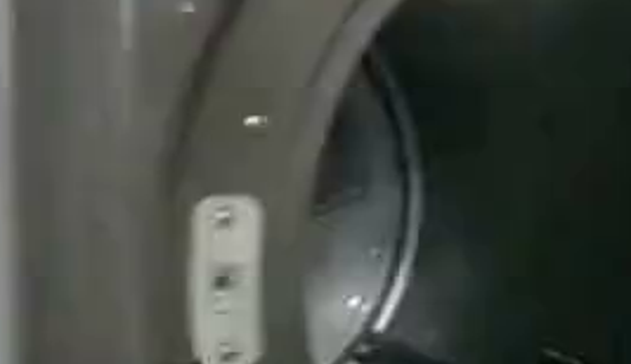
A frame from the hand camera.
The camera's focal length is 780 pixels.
> I'm wondering how far the spot at column 350, row 159 is from the spot at column 176, row 157. In metres, please. Round it. Answer in a sentence.
The vector from the spot at column 176, row 157 to the spot at column 350, row 159 has a length of 0.84 m.
> Could you figure out which of the spot at column 350, row 159 and the spot at column 239, row 353 is farther away? Answer in a sentence.
Ranking the spot at column 350, row 159 and the spot at column 239, row 353 by depth, the farther comes out as the spot at column 350, row 159.
> how far away is the spot at column 133, row 20 from the camera in this shot
In metres, please. Round it. Answer in a sentence.
The camera sees the spot at column 133, row 20 at a depth of 0.34 m.
> In terms of distance to the camera, which is greater: the spot at column 324, row 232 or the spot at column 5, row 117? Answer in a sentence.
Depth comparison of the spot at column 324, row 232 and the spot at column 5, row 117: the farther is the spot at column 324, row 232.
> Is the spot at column 176, row 157 located more distant from the camera compared to the spot at column 414, row 317? Reply YES or NO.
NO
